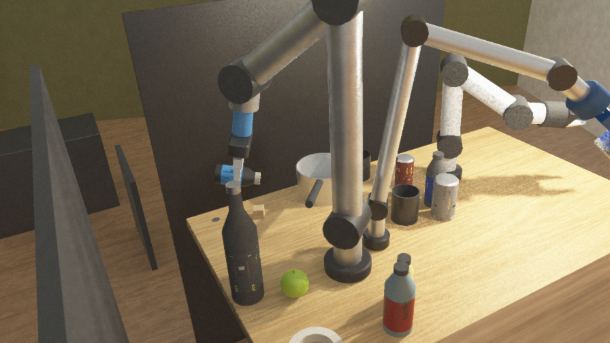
Say the depth of the mug at (x=404, y=206). Give it in metres. Just the number.
1.29
Estimate the camera's range to the spot at pixel (x=475, y=52). Give it in metres. Just the number.
0.96
How far from the camera would you say the bottle at (x=242, y=250) is, in metres? Just the number.
1.01
